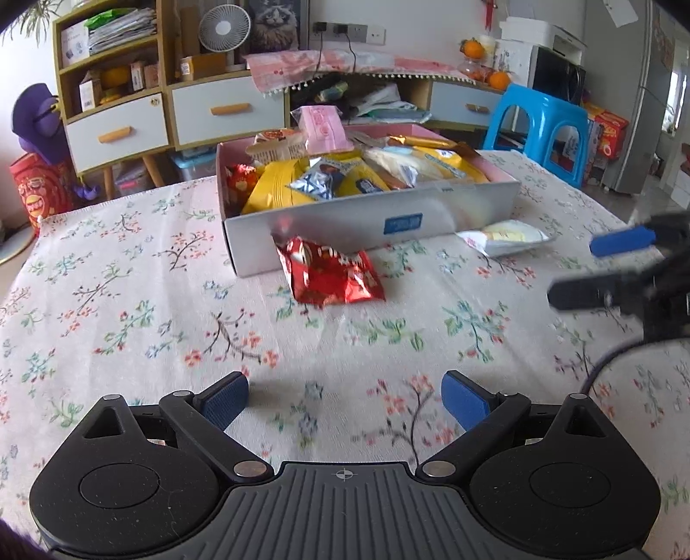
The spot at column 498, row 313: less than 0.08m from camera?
no
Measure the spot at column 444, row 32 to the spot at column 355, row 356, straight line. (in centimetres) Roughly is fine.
about 157cm
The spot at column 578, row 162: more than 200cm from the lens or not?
no
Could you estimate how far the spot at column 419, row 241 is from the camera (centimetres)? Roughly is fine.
about 25cm
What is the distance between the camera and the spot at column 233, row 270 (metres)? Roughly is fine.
about 0.21m
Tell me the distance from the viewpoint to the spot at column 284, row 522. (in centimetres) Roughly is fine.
about 4cm
